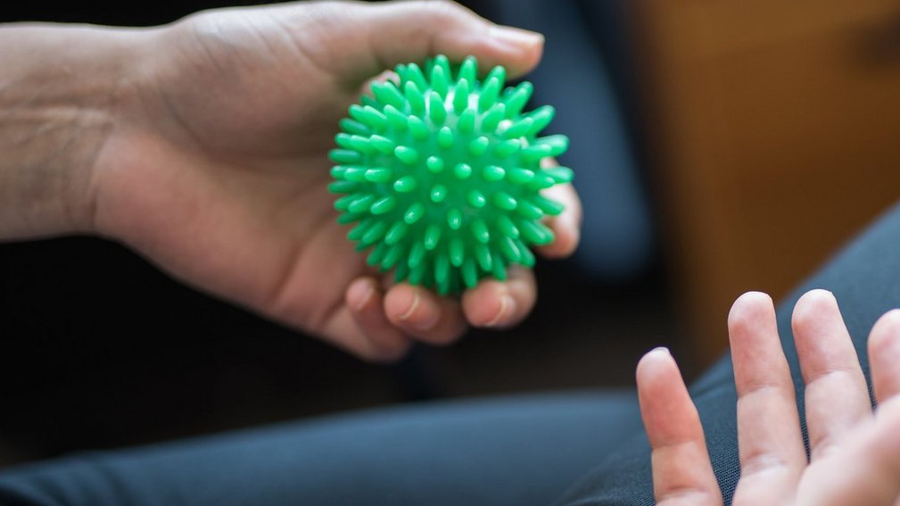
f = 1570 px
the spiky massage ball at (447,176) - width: 6.9 centimeters
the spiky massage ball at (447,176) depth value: 44.8 centimeters
